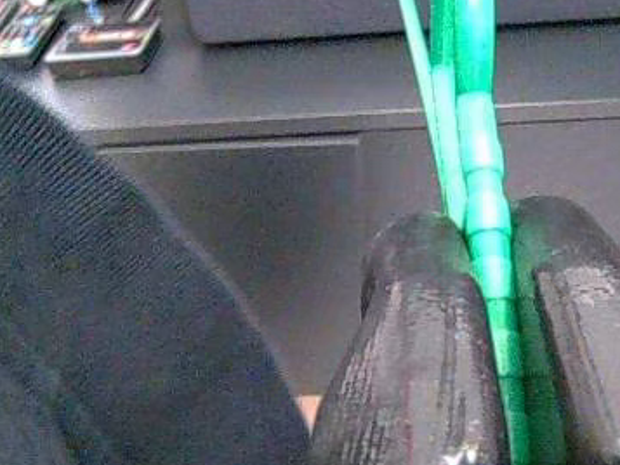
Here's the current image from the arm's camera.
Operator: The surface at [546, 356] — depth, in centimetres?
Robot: About 6.4 cm.
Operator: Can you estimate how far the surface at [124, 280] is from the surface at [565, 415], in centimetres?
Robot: About 11.4 cm.
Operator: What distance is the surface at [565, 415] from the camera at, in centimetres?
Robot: About 5.8 cm.
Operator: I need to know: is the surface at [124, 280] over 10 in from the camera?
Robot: No.
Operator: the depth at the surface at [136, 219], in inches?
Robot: About 6.1 in.
